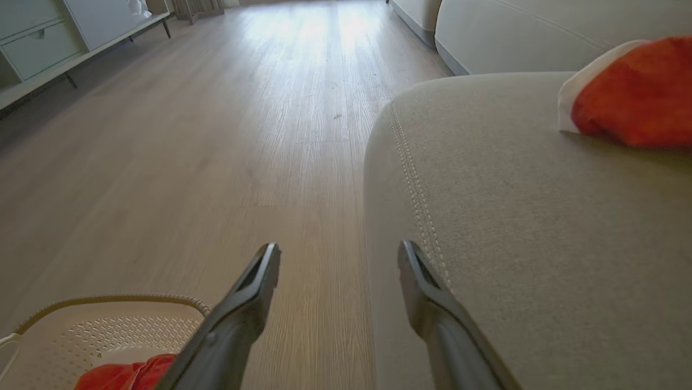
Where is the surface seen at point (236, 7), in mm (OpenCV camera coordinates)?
(-1057, -1811, 2829)

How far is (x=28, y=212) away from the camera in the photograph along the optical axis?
0.79 meters

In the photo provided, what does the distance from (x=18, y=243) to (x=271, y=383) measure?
789mm

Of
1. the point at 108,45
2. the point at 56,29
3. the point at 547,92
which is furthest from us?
the point at 108,45

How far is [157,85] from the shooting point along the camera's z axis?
56.63 inches

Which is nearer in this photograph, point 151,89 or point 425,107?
point 425,107

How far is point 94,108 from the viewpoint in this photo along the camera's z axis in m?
1.28

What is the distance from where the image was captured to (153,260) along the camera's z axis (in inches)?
24.94

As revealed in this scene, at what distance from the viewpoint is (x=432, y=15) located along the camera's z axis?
4.506 feet

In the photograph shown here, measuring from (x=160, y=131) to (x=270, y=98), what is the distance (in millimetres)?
437

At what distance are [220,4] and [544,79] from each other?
121.61 inches

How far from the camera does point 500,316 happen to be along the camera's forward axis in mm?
172

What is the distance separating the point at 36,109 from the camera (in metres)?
1.33

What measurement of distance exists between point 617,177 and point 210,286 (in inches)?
24.58

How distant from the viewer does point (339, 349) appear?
483mm

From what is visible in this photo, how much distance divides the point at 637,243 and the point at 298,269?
51.7 centimetres

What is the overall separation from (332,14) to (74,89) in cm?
178.8

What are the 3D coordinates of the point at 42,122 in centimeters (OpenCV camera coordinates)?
(-134.2, -32.1, 122.0)

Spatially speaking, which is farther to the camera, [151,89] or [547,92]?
[151,89]

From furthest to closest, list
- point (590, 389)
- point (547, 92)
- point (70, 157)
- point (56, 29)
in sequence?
point (56, 29) > point (70, 157) > point (547, 92) > point (590, 389)

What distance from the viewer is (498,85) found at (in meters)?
0.36

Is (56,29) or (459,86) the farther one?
(56,29)

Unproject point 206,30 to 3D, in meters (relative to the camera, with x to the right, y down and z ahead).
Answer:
(-1.055, -1.249, 2.209)
